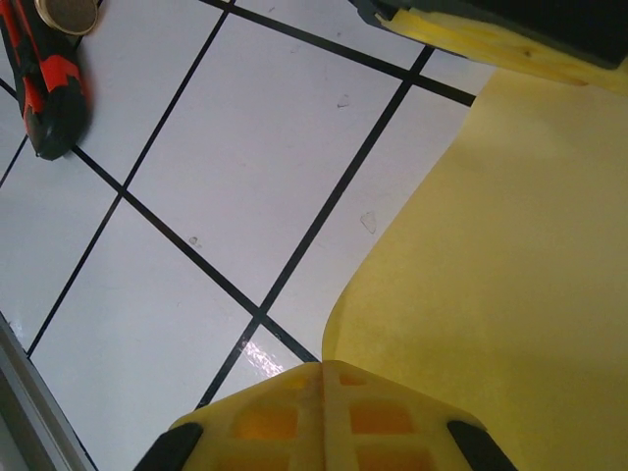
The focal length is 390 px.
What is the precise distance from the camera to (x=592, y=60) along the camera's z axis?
2.62 inches

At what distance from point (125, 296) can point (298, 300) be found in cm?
8.8

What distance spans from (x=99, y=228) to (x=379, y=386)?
0.17m

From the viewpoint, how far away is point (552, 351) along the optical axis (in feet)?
0.33

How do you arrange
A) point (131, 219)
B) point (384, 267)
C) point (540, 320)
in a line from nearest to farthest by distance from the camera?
point (540, 320) < point (384, 267) < point (131, 219)

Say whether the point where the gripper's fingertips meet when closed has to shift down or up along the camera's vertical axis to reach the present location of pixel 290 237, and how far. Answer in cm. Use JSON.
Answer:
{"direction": "up", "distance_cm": 3.5}

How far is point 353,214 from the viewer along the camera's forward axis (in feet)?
0.44

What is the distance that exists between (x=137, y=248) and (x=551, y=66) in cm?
16.7

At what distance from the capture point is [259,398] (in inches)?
2.84

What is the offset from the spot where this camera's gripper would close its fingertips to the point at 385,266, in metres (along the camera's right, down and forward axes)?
(0.021, -0.026, 0.032)

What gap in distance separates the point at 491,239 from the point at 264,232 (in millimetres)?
79

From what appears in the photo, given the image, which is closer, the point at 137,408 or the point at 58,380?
the point at 137,408

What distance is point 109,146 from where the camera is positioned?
0.649 ft

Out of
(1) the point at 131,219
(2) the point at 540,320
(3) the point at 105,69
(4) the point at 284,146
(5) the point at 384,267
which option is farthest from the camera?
(3) the point at 105,69

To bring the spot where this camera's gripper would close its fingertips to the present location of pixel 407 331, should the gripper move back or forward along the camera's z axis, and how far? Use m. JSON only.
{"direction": "forward", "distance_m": 0.025}

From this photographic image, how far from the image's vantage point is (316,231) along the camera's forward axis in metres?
0.14

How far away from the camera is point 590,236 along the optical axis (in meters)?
0.10

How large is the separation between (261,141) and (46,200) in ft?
0.46

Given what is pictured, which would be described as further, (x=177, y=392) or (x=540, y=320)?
(x=177, y=392)

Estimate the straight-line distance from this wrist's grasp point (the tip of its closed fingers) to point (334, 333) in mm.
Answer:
35

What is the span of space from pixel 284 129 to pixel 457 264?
8.4 centimetres

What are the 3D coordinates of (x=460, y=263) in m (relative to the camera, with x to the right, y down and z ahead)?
(0.044, 0.007, 0.115)

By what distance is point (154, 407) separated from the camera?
156mm

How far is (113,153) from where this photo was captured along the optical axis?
0.20m

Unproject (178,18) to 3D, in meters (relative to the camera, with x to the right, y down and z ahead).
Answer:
(-0.068, -0.111, 0.193)

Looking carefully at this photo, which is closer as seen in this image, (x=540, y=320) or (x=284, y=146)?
(x=540, y=320)

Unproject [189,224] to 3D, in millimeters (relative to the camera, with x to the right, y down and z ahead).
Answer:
(-53, -7, 165)
